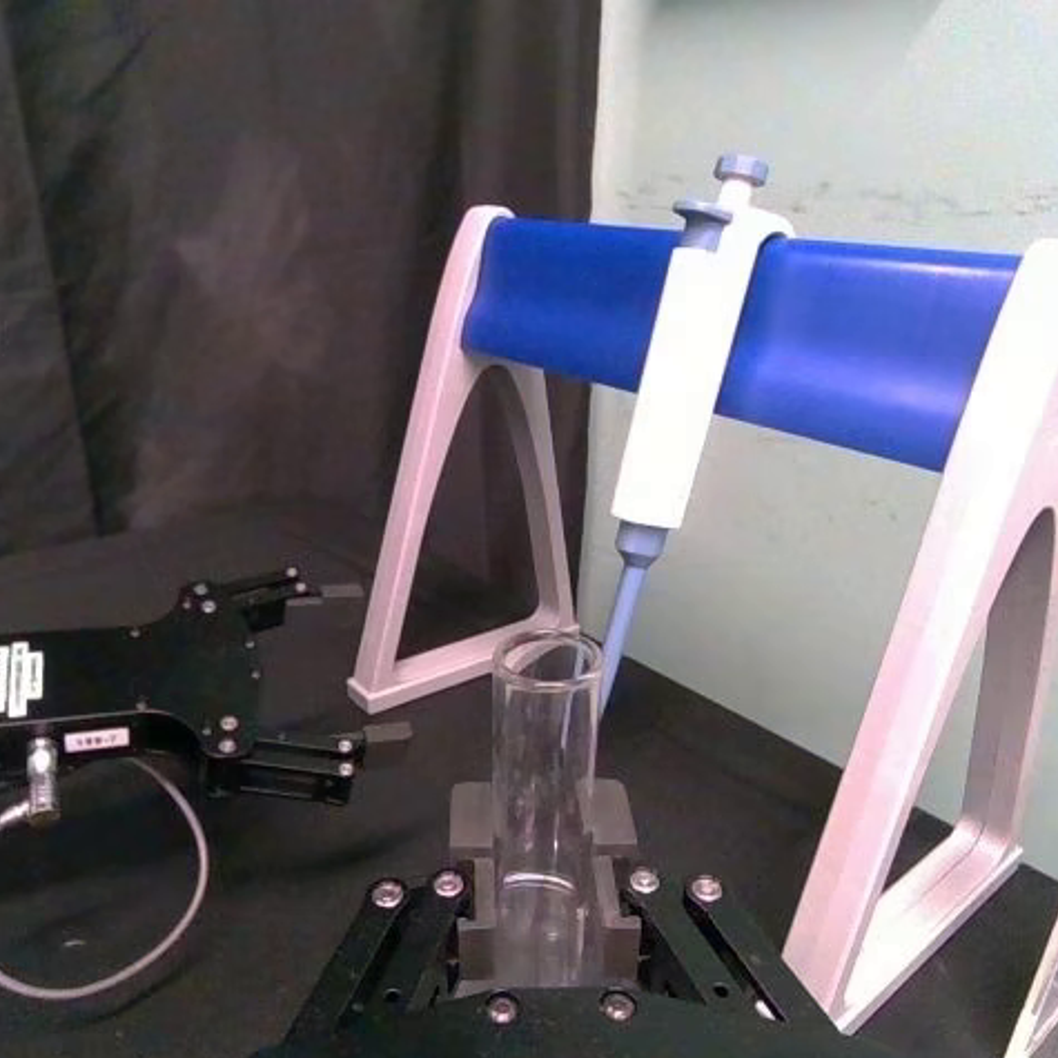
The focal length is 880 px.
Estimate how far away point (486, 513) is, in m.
0.940
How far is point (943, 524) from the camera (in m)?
0.263
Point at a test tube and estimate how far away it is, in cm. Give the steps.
Pixel: (544, 669)
Opposite edges: (495, 808), (589, 808)
Size in the image = 589 − 495 = 94 px
Physical size ≈ 1.5 cm
Distance = focal length × physical size ÷ size in the image = 880 × 1.5 ÷ 94 = 14.0 cm
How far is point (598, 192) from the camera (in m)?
0.842
